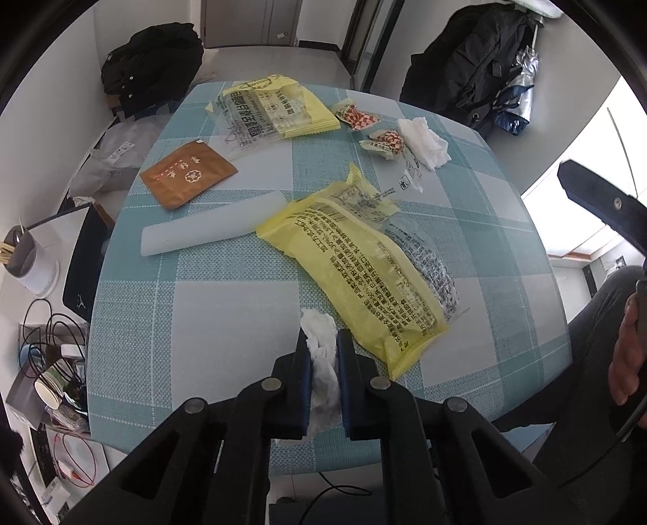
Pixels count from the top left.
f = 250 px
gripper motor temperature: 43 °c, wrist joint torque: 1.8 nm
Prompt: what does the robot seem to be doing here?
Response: it looks like it's picking up used tissues and wrappers to clear the table.

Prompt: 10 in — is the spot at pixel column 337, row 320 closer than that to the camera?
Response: Yes

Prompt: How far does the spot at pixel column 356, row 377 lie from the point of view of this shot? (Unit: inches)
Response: 3.1 in

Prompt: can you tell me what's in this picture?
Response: a two-fingered black gripper is holding a crumpled white tissue over a table with a checkered cloth, where there are some wrappers, yellow packages and a white cylinder, with bags and clutter around the room.

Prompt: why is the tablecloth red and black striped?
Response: it isn't, it's blue and white checkered

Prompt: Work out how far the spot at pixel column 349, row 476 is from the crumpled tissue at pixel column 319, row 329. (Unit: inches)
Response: 20.8 in

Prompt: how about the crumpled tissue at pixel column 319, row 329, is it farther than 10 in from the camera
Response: No

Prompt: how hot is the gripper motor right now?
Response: 43 °c

